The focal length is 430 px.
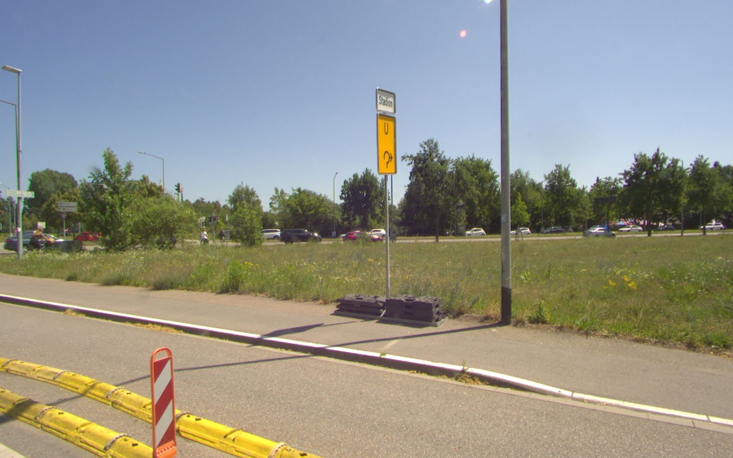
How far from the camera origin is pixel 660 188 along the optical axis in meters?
52.3

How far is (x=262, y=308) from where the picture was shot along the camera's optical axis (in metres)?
8.05

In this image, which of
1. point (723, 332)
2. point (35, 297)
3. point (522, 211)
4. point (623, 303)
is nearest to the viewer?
point (723, 332)

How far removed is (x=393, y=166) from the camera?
7212 mm

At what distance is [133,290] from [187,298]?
7.19ft

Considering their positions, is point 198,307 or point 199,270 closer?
point 198,307

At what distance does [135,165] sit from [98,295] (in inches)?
671

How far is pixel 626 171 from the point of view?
2210 inches

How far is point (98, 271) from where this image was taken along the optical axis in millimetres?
13000

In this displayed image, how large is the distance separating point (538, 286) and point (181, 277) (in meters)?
8.68

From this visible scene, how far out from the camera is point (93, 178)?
916 inches

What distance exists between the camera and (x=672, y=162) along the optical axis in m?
52.9

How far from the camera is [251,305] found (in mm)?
8267

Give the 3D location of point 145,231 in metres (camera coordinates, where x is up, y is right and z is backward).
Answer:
(-0.15, -13.34, -25.89)

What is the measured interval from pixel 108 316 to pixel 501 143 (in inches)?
294

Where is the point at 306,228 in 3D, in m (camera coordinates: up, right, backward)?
(0.08, -9.55, -68.43)

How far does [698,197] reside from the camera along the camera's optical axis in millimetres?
56733

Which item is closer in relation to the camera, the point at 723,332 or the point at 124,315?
the point at 723,332

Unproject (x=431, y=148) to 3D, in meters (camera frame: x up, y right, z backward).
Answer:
(8.26, 6.89, -46.33)

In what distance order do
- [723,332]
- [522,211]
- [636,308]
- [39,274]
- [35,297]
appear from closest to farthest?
[723,332]
[636,308]
[35,297]
[39,274]
[522,211]

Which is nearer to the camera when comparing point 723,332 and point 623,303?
point 723,332

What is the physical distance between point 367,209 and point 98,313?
62796 mm

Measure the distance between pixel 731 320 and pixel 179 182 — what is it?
4472 centimetres
